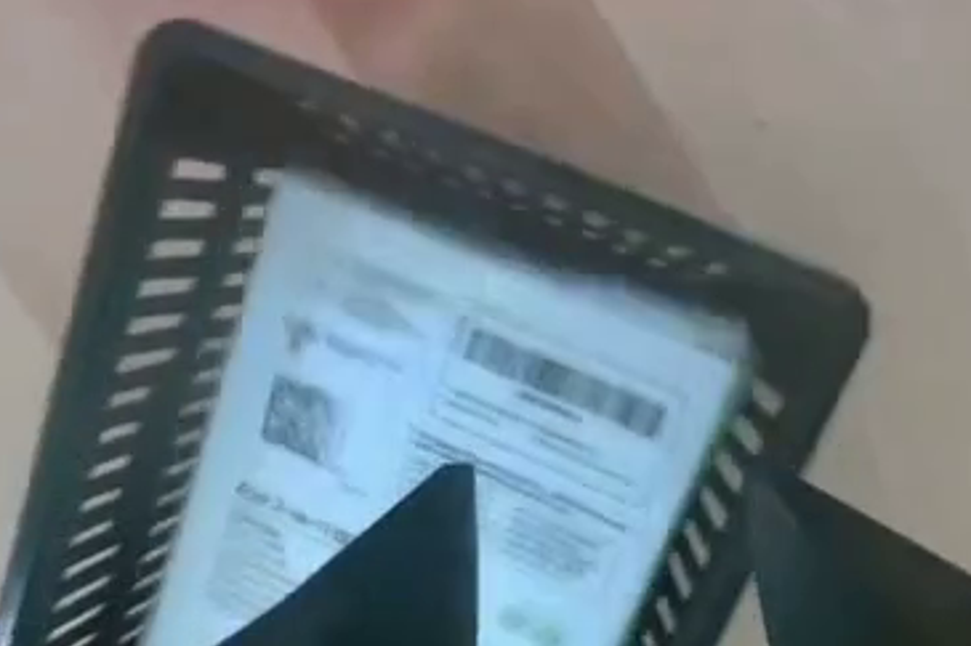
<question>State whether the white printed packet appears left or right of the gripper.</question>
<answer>left</answer>
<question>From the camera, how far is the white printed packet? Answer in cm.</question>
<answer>14.1 cm</answer>
